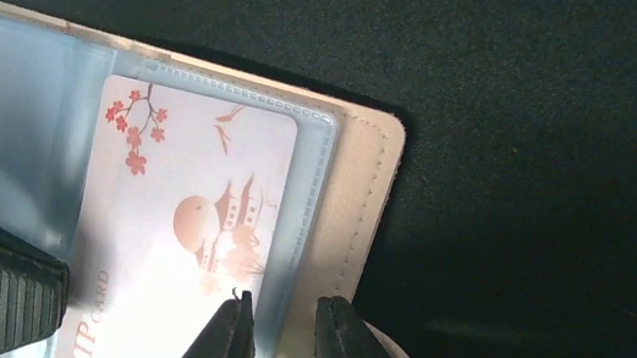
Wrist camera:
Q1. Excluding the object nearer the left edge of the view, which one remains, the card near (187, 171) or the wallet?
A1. the wallet

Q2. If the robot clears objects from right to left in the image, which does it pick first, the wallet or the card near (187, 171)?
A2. the wallet

